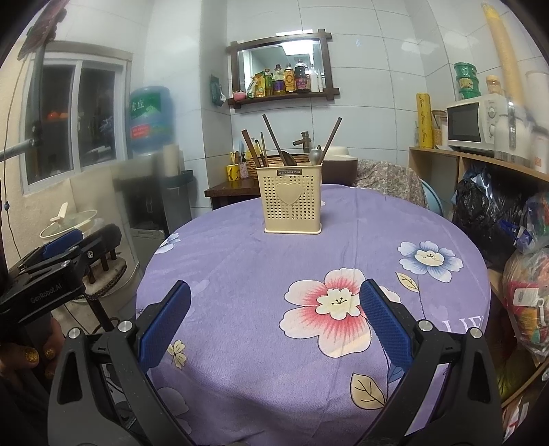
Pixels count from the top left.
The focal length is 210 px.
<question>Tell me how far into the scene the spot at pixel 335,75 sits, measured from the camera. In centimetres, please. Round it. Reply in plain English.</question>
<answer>The depth of the spot at pixel 335,75 is 115 cm.</answer>
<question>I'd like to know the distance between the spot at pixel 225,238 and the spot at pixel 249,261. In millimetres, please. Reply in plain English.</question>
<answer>distance from the spot at pixel 225,238 to the spot at pixel 249,261 is roughly 127 mm</answer>
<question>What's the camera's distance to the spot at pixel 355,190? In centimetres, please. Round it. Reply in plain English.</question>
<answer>Along the camera's viewing axis, the spot at pixel 355,190 is 76 cm out.</answer>
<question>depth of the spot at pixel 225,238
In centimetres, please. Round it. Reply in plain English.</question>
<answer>From the lens, the spot at pixel 225,238 is about 48 cm away.</answer>
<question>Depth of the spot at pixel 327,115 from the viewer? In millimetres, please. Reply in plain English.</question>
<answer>The distance between the lens and the spot at pixel 327,115 is 1275 mm.</answer>
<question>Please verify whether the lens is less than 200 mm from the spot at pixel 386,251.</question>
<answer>no</answer>
